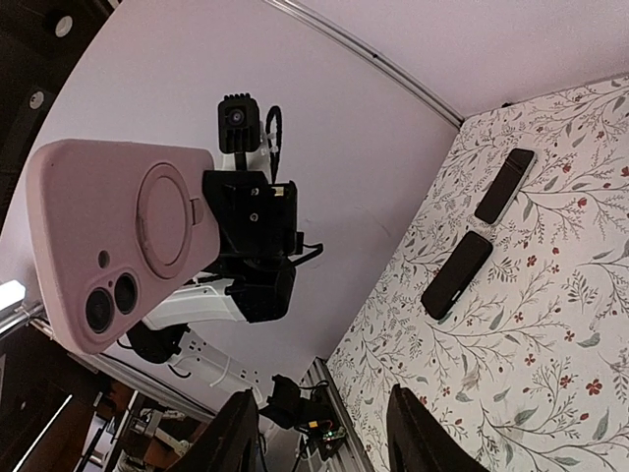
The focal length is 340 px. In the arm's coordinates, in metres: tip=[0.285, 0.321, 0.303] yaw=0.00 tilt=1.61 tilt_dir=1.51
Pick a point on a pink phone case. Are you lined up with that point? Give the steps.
Pink phone case: pixel (121, 216)
Spot straight below the gripper: (320, 406)
Error right in the image: about 0.000 m
Error up in the image: about 0.039 m
Image right, in the arm's axes = (cos(yaw), sin(yaw)) = (cos(0.00), sin(0.00)) = (1.000, 0.000)
Image up, in the arm's axes = (-sin(yaw), cos(yaw)) = (0.000, 1.000)
Move = error right * image right + error up * image up = 0.000 * (1.000, 0.000) + 0.039 * (0.000, 1.000) = (0.000, 0.039) m
Goal = tip + move = (0.285, 0.321) + (0.000, 0.039) = (0.285, 0.360) m
Length of the move = sqrt(0.000^2 + 0.039^2) = 0.039 m
Lined up (within 0.02 m)? 0.039 >= 0.02, so no
